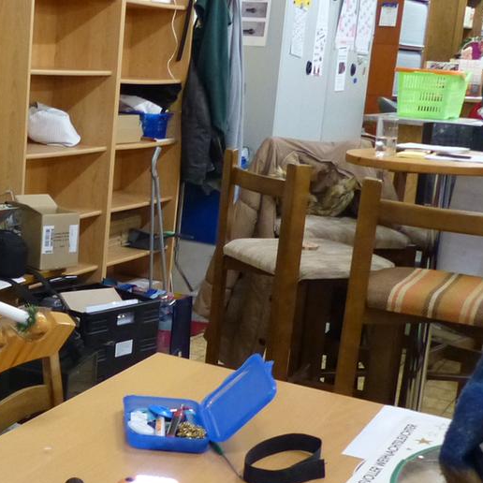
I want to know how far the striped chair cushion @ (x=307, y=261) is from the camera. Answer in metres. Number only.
3.58
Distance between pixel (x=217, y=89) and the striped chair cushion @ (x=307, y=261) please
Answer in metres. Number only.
1.34
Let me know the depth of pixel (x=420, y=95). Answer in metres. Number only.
3.78
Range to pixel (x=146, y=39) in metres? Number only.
4.86
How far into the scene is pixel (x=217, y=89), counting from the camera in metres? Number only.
4.75
